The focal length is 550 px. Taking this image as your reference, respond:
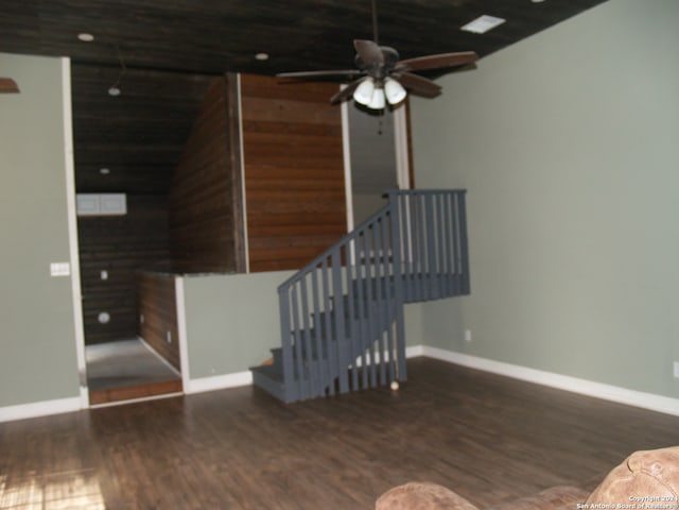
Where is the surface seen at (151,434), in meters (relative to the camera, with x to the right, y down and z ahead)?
(-1.48, 1.40, 4.28)

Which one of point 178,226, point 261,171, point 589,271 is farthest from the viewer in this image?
point 178,226

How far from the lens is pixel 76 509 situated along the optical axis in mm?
3041

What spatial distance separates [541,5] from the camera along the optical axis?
14.3ft

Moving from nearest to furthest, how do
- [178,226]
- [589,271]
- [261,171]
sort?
[589,271] < [261,171] < [178,226]

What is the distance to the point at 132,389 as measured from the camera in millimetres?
5309

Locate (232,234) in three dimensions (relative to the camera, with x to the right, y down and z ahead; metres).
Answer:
(-1.17, -0.23, 5.99)

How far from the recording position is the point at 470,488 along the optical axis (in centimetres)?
302

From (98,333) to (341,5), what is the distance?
22.4 feet

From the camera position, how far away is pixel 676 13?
3.88 meters

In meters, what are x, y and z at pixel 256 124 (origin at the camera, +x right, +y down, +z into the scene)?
(-0.90, -1.40, 5.89)

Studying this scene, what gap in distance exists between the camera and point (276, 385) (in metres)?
5.06

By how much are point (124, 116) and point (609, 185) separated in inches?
213

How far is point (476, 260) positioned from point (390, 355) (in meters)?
1.44

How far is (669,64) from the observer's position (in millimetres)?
3936

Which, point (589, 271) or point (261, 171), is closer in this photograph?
point (589, 271)

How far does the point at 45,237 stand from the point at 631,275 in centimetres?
505

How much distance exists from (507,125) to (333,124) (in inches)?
77.7

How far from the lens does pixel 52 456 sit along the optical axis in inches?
154

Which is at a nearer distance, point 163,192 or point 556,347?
point 556,347

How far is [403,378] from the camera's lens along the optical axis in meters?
5.41

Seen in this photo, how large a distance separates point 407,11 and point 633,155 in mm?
2085

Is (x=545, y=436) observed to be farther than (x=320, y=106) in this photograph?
No
